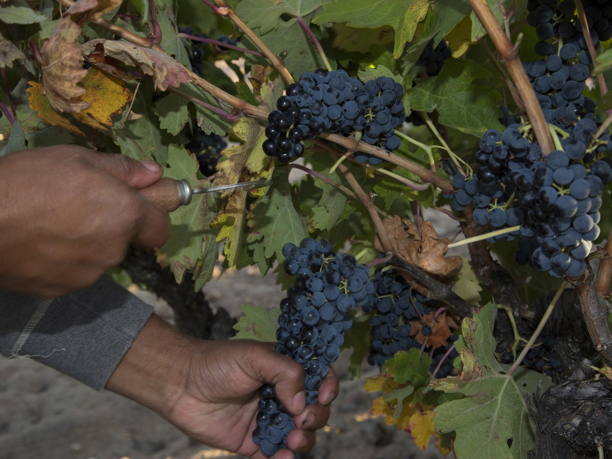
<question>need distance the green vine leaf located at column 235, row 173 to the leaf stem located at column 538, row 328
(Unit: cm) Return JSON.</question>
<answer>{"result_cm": 32.2}</answer>
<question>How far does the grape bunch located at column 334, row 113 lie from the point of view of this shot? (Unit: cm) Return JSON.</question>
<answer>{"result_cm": 79.1}</answer>
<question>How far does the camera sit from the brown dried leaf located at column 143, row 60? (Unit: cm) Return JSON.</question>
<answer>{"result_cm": 77.8}</answer>
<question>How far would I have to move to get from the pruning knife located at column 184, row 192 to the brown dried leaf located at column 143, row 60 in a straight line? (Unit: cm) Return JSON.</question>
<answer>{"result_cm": 12.1}</answer>
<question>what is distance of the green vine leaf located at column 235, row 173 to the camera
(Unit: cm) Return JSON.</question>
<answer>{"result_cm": 82.7}</answer>
